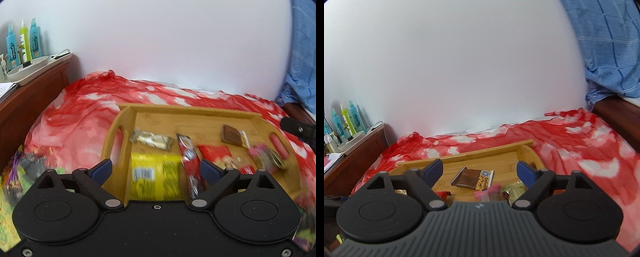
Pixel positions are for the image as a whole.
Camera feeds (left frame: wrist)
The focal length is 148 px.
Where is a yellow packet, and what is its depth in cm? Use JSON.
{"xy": [155, 175], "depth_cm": 19.0}
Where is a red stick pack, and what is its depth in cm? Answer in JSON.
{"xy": [188, 156], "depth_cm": 21.9}
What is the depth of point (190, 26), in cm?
43.2
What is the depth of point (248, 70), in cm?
50.7
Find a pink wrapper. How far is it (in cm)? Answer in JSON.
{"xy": [260, 153], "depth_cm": 21.8}
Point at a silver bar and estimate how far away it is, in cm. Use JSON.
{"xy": [152, 140], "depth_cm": 24.5}
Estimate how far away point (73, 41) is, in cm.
46.9
